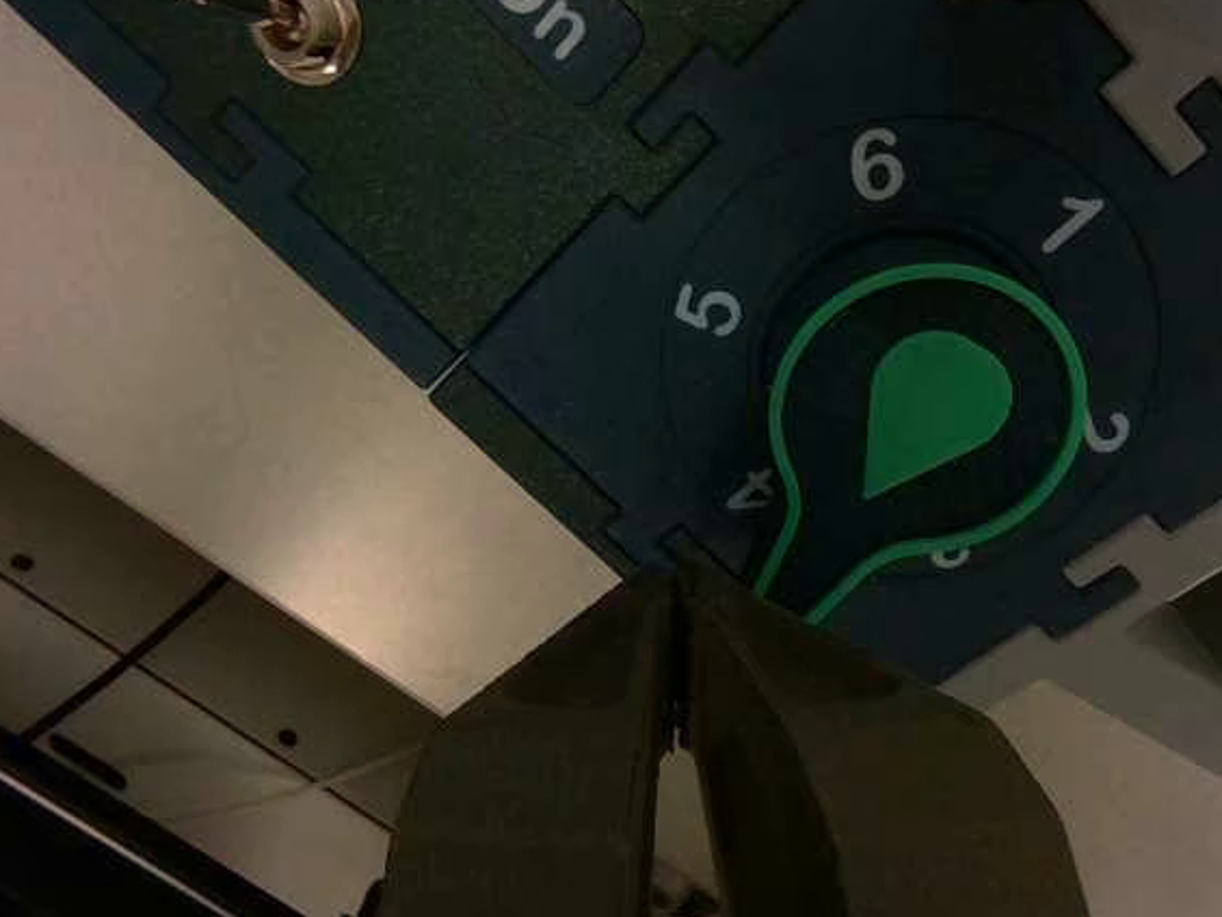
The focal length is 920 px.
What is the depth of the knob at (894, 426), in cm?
11.6
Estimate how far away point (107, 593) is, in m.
0.425
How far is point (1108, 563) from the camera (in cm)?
14.9
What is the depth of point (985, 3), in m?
0.121
